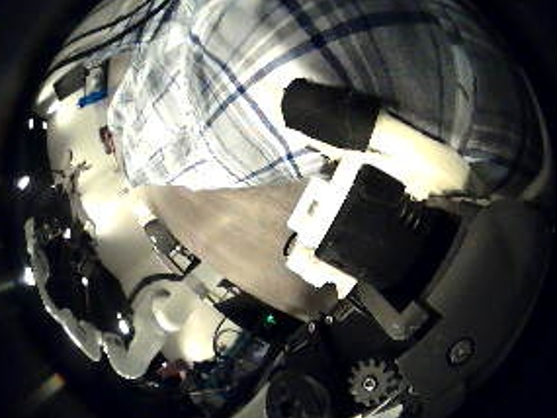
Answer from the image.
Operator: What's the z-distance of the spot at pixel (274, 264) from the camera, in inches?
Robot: Looks like 6.5 in.
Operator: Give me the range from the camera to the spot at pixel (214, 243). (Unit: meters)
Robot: 0.232 m.
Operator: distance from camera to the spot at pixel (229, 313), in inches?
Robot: Around 18.0 in.
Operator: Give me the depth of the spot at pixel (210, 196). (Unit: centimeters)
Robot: Approximately 15.4 cm.
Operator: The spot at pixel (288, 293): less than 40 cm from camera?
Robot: Yes
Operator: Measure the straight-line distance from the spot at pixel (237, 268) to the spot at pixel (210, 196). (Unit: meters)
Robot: Approximately 0.149 m.
